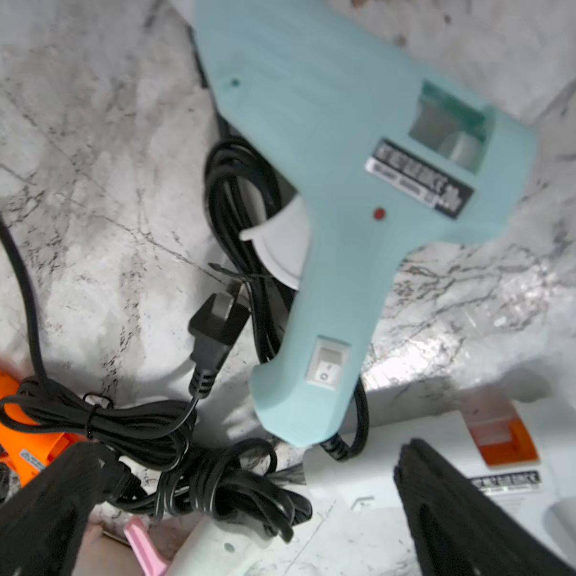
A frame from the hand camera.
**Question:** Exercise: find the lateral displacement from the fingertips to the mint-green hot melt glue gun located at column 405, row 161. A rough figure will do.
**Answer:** 4 cm to the right

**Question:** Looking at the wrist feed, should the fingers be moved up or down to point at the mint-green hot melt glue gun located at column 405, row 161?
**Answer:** up

